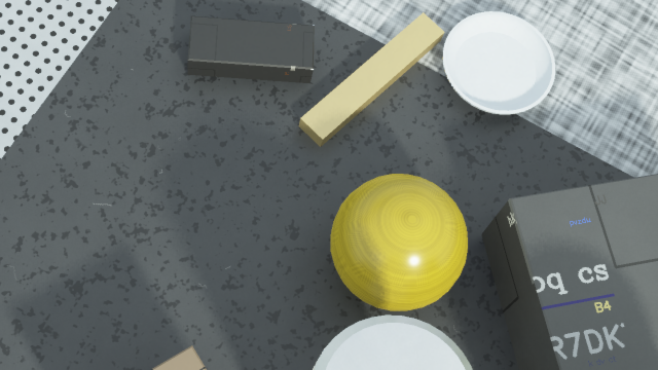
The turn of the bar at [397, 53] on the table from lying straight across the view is 45 degrees.
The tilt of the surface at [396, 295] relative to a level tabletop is 69 degrees.
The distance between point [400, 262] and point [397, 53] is 14.5 centimetres.
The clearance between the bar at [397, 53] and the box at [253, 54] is 1.4 centimetres.
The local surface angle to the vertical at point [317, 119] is 90 degrees.
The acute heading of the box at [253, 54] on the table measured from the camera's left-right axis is 1 degree.
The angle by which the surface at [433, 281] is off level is 57 degrees.
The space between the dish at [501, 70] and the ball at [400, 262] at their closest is 6.9 centimetres.
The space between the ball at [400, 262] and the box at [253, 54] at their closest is 7.6 centimetres.
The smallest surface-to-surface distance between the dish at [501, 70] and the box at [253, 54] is 7.2 centimetres.
